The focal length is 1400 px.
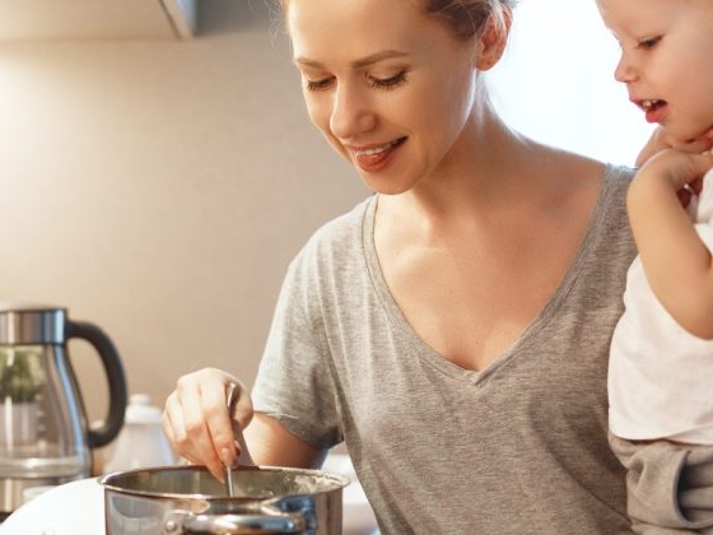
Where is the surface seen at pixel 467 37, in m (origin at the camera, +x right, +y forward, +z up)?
(0.11, 1.42, 0.23)

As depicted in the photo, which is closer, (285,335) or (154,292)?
(285,335)

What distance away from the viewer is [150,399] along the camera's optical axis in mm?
2235

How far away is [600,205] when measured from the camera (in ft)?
4.78

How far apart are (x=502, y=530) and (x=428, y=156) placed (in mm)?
373

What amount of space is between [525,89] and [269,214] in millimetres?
446

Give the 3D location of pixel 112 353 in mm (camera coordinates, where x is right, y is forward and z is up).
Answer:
(-337, 1913, -119)

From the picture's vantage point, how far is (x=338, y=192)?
88.3 inches

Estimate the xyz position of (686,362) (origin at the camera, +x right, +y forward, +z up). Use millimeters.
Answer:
(284, 1239, -83)

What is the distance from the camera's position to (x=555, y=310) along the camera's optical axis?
4.59 feet

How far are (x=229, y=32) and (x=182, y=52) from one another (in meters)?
0.08

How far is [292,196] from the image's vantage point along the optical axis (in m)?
2.24

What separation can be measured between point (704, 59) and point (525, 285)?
279 millimetres

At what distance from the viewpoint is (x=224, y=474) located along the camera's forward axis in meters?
1.23

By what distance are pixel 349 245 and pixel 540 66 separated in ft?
2.62

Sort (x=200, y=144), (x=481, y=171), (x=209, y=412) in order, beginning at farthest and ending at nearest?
(x=200, y=144) > (x=481, y=171) > (x=209, y=412)

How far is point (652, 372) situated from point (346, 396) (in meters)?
0.36

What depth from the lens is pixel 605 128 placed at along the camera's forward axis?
2214mm

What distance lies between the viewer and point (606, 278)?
141 centimetres

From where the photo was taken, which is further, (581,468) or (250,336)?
(250,336)

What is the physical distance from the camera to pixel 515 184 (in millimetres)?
1502

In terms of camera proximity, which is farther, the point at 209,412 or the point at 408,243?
the point at 408,243

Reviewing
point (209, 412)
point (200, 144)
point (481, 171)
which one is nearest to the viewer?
point (209, 412)
